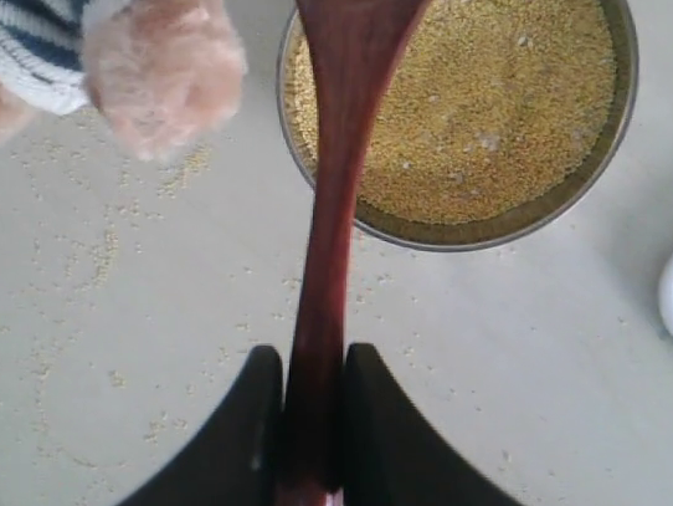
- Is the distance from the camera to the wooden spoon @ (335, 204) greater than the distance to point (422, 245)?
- nope
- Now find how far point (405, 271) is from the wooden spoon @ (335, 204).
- 0.214 metres
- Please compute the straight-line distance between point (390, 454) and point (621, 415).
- 0.264 metres
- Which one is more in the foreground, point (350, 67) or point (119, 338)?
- point (350, 67)
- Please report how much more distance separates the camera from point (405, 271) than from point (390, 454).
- 0.236 metres
